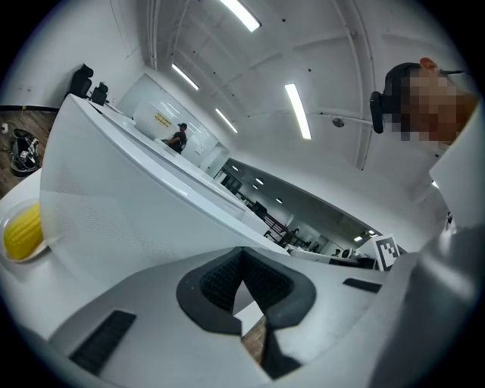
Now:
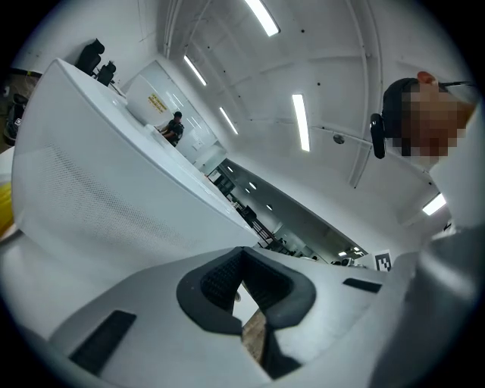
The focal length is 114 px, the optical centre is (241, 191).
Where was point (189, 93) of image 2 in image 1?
[184, 100]
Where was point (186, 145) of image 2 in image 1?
[189, 151]
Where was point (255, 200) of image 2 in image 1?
[264, 195]
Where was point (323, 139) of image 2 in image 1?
[322, 124]
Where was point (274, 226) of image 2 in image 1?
[286, 218]
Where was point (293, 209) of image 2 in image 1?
[303, 199]
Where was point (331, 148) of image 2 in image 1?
[332, 133]
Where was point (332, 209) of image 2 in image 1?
[342, 194]
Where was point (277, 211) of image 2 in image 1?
[288, 204]
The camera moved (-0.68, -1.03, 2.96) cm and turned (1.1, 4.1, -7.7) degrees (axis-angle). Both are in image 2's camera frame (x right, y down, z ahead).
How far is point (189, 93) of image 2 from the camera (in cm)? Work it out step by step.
Same point in image 1: (184, 100)
Lens distortion: too large to triangulate
Depth by eye ≈ 350.9 cm
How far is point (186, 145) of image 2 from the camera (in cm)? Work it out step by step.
Same point in image 1: (189, 151)
Lens distortion: too large to triangulate
Depth by eye ≈ 443.5 cm
